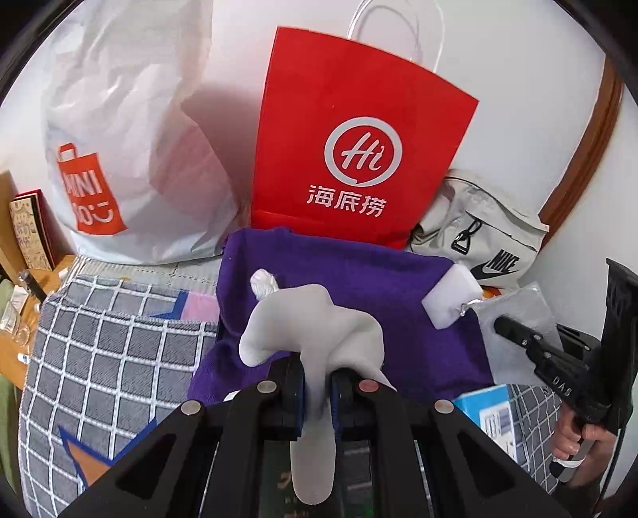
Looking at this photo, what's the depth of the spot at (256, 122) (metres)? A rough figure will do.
approximately 0.29 meters
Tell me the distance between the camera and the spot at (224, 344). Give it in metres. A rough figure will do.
approximately 0.20 meters
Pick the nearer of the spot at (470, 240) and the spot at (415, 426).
the spot at (415, 426)
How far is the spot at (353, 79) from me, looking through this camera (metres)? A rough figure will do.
approximately 0.17 meters
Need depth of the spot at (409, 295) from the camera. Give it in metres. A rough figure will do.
approximately 0.33 meters
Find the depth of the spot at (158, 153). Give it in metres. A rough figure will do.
approximately 0.14 meters
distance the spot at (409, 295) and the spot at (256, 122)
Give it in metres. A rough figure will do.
approximately 0.33 meters
